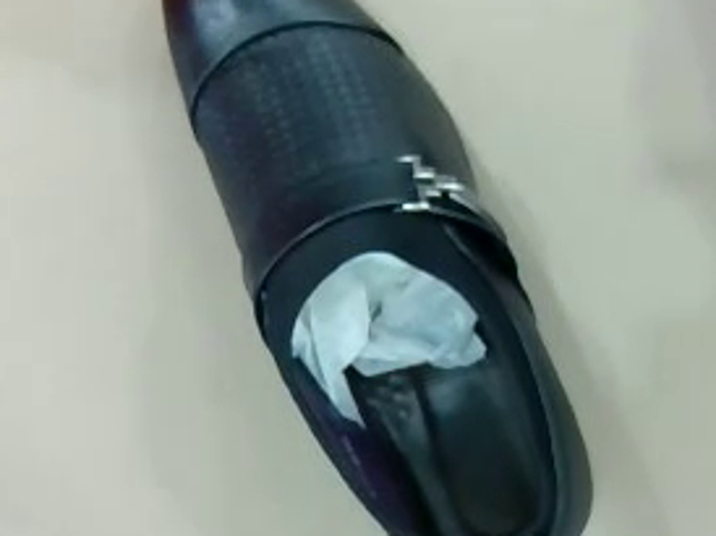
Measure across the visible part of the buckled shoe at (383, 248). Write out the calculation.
Real span ~ 7.5 cm
Opposite edges: (255, 297), (485, 211)
Span in the image = sqrt((485 - 255)**2 + (297 - 211)**2) = 246 px
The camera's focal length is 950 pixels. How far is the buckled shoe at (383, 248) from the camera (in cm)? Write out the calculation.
Depth = focal length * real span / span in the image = 950 * 7.5 / 246 = 29.0 cm
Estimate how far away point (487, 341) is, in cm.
29.5
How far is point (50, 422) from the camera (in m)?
0.39
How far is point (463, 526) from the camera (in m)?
0.29
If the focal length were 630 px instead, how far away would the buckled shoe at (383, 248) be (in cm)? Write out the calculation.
Depth = focal length * real span / span in the image = 630 * 7.5 / 246 = 19.2 cm
